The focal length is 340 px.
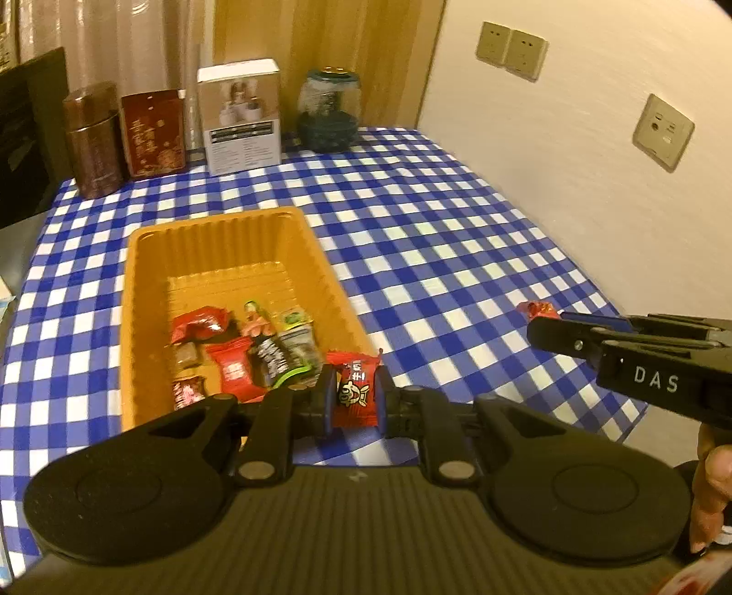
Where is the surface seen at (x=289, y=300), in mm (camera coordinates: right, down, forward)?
(-79, 13, 396)

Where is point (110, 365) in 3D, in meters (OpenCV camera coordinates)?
(-0.262, 0.081, 0.286)

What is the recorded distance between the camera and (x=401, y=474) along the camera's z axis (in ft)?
0.195

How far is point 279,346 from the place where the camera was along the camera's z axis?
0.310m

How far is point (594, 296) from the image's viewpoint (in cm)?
46.9

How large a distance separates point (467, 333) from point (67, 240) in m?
0.607

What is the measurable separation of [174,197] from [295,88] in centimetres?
34.9

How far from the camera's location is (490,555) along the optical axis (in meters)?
0.037

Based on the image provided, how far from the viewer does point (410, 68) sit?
0.694m

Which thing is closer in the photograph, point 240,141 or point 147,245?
point 147,245

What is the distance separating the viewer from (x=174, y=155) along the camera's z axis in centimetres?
52.4

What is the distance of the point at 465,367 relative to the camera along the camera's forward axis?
35.4 cm

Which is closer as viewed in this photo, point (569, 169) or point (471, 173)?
point (569, 169)

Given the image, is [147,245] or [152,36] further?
[152,36]

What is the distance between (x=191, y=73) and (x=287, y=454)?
5.138 feet

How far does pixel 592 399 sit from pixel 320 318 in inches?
13.81

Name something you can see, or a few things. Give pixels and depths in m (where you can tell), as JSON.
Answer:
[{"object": "orange tray", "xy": [137, 292], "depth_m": 0.291}, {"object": "red box", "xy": [152, 132], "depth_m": 0.469}, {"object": "dark glass jar", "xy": [329, 117]}, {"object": "red wrapped candy", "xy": [355, 395], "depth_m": 0.134}, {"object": "white box", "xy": [239, 117], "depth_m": 0.500}, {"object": "wall", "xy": [573, 159], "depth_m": 0.472}]

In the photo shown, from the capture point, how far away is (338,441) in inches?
11.20
